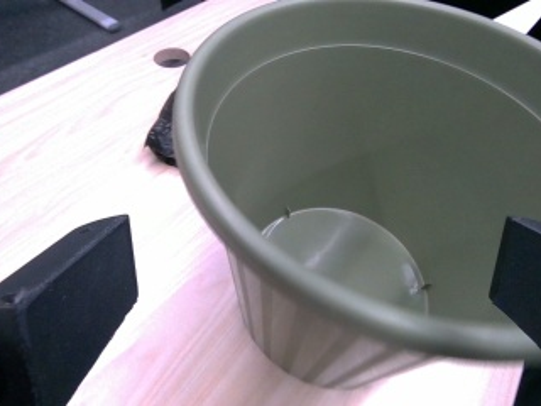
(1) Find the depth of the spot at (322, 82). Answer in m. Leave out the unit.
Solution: 0.255
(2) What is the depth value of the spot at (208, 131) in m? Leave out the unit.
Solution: 0.188
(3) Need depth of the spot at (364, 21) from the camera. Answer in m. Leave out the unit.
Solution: 0.234
